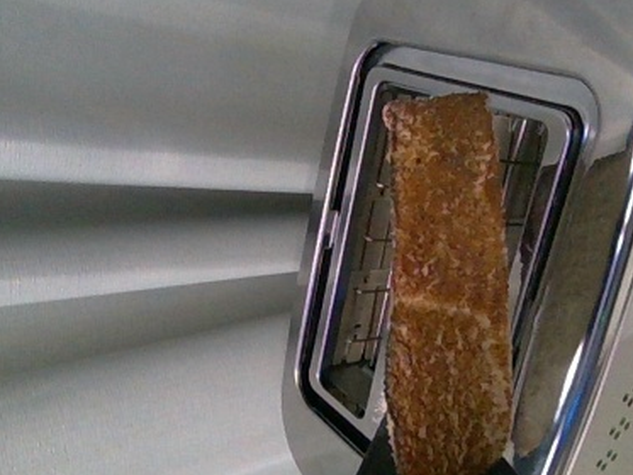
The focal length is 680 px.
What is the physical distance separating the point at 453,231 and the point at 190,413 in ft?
1.016

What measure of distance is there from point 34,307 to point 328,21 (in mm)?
227

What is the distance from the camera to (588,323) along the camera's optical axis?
0.198 meters

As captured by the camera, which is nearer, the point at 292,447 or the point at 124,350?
the point at 292,447

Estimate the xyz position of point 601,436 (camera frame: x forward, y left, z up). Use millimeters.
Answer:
(217, -95, -67)

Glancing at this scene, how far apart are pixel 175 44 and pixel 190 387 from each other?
0.606ft

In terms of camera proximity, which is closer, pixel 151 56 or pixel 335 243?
pixel 335 243

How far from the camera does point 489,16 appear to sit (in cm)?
22.8

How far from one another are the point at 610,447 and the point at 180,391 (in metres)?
0.224

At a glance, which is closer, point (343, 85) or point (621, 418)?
point (621, 418)

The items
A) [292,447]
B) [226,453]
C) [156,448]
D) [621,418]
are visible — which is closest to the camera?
[621,418]

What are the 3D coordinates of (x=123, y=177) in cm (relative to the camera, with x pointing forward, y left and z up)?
(32.9, 9.2, 2.8)

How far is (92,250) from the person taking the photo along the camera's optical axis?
33.3 cm

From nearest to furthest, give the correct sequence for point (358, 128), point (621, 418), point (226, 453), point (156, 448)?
point (621, 418)
point (358, 128)
point (156, 448)
point (226, 453)

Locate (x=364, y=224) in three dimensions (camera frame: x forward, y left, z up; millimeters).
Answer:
(291, -21, 5)

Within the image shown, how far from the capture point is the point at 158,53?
14.26 inches

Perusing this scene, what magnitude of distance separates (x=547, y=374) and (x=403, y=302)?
143mm

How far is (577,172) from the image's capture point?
0.654 feet

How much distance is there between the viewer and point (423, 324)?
83 mm

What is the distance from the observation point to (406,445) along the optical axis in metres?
0.080

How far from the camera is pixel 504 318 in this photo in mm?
83

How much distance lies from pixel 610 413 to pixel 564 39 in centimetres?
12.0

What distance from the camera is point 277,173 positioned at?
0.376m
